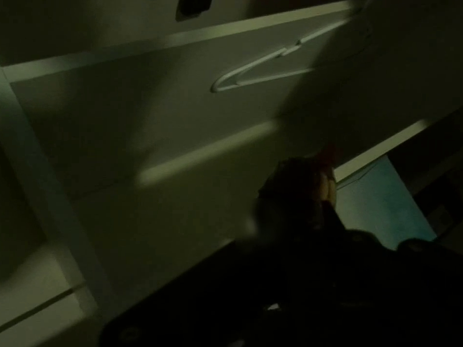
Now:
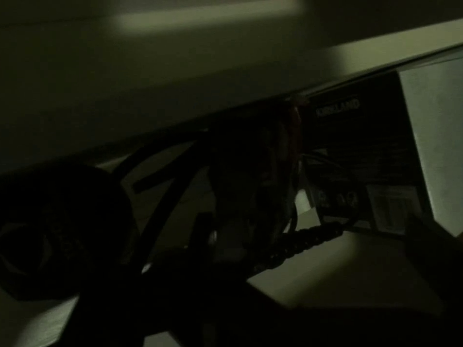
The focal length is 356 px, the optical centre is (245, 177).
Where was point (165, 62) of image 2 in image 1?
[184, 194]
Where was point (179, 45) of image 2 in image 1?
[191, 179]
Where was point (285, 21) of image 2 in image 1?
[267, 139]
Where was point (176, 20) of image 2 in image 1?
[186, 162]
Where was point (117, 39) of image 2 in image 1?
[148, 186]
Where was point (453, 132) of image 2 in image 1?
[355, 228]
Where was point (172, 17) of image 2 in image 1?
[183, 160]
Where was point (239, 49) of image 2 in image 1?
[236, 169]
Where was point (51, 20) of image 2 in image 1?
[103, 187]
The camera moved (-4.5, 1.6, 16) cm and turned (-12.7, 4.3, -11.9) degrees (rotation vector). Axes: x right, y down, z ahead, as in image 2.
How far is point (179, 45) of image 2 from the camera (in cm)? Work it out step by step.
Match in image 1: (191, 179)
Lens distortion: small
Without the rotation = (191, 179) rotated by (12.7, -4.3, 11.9) degrees = (171, 84)
Parallax in y = 84 - 45 = 39 px
Pixels from centre = 84 - 177 = -93 px
Depth = (focal length · move down - pixels from centre · move ahead) / parallax = (356 · 1.6 - (-93) · 16) / 39 = (569.6 - (-1488)) / 39 = 2057.6 / 39 = 52.8 cm
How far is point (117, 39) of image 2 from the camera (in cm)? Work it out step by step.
Match in image 1: (148, 186)
Lens distortion: small
Without the rotation = (148, 186) rotated by (12.7, -4.3, 11.9) degrees = (124, 82)
Parallax in y = 82 - 39 = 43 px
Pixels from centre = 82 - 177 = -95 px
Depth = (focal length · move down - pixels from centre · move ahead) / parallax = (356 · 1.6 - (-95) · 16) / 43 = (569.6 - (-1520)) / 43 = 2089.6 / 43 = 48.6 cm
